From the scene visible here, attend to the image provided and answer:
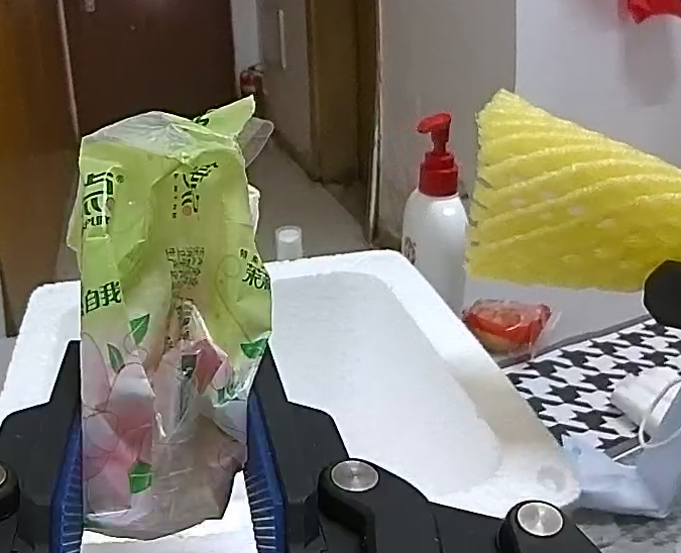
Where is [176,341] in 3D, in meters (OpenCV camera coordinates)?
(-0.028, 0.011, 0.103)

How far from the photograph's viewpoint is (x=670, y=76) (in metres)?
1.63

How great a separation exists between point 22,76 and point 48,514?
2.13 metres

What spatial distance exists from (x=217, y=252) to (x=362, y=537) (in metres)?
0.06

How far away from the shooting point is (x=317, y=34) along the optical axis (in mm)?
2758

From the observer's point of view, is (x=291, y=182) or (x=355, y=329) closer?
(x=355, y=329)

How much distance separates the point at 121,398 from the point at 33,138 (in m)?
2.19

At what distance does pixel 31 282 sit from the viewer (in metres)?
1.68

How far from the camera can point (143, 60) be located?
3526 millimetres

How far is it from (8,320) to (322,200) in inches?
69.69

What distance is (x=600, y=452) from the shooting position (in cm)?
36.5

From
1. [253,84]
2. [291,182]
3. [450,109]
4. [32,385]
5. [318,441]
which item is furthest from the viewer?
[253,84]

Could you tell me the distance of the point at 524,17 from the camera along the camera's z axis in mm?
1379

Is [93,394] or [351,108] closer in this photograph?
[93,394]

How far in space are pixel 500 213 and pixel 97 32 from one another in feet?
12.47

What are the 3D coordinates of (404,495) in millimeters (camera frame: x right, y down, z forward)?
(10, 30, 81)

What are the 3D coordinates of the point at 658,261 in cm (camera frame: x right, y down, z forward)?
(9.4, -0.1, 16.4)

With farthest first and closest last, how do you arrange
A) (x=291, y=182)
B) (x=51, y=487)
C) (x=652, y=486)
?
(x=291, y=182) → (x=652, y=486) → (x=51, y=487)

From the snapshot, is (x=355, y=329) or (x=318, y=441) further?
(x=355, y=329)

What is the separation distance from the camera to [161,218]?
0.345 ft

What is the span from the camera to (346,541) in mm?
77

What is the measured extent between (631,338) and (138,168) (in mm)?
529

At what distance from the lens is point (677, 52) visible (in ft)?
5.28
